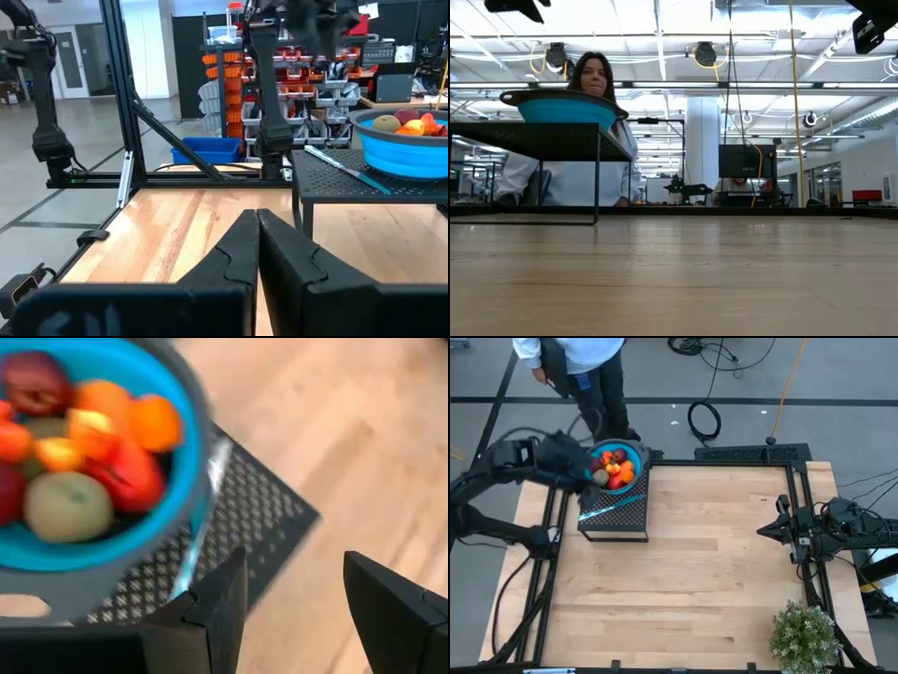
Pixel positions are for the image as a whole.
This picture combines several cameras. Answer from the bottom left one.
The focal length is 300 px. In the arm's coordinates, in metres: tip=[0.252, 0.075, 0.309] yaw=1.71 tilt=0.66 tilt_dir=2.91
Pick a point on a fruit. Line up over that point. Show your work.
Fruit: pixel (68, 506)
Spot straight below the gripper: (210, 582)
Gap right in the picture ≈ -0.108 m
Gap up in the picture ≈ 0.038 m
Picture right, in the arm's axes = (cos(yaw), sin(yaw)) = (cos(1.71), sin(1.71)) = (-0.139, 0.990)
Picture up, in the arm's axes = (-sin(yaw), cos(yaw)) = (-0.990, -0.139)
Move = gap right × picture right + gap up × picture up = -0.108 × (-0.139, 0.990) + 0.038 × (-0.990, -0.139) = (-0.023, -0.112) m
Goal = tip + move = (0.252, 0.075) + (-0.023, -0.112) = (0.229, -0.037) m
Length of the move = √((-0.023)² + (-0.112)²) = 0.114 m
Lined up to begin with (within 0.02 m)? 0.114 ≥ 0.02, so no
